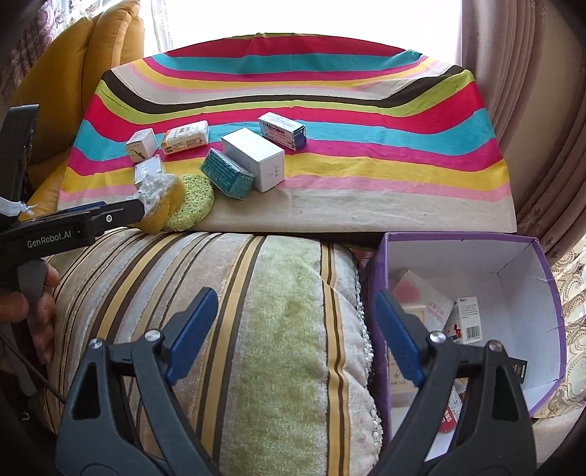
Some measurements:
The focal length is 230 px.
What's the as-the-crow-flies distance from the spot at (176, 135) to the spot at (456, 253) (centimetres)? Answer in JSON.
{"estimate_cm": 43.2}
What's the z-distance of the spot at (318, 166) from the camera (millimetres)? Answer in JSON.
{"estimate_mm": 277}
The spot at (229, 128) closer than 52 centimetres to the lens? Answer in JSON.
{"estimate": true}
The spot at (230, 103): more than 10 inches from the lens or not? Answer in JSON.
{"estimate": true}
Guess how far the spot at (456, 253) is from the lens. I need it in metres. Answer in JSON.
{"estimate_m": 0.239}
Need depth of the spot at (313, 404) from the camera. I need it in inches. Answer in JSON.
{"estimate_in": 3.5}
